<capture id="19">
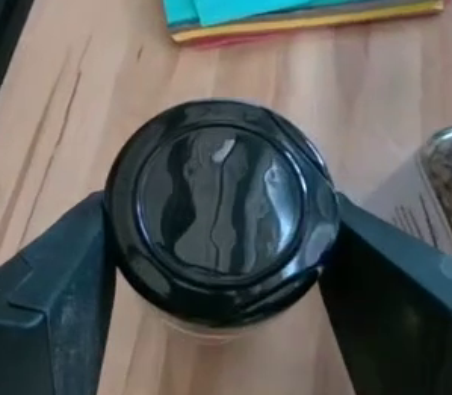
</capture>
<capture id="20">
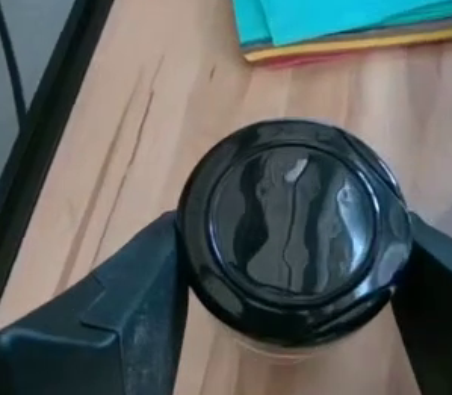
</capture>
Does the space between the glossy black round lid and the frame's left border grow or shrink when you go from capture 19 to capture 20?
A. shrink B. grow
B.
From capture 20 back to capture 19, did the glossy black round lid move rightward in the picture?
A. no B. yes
A.
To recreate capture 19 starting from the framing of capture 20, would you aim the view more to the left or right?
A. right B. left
A.
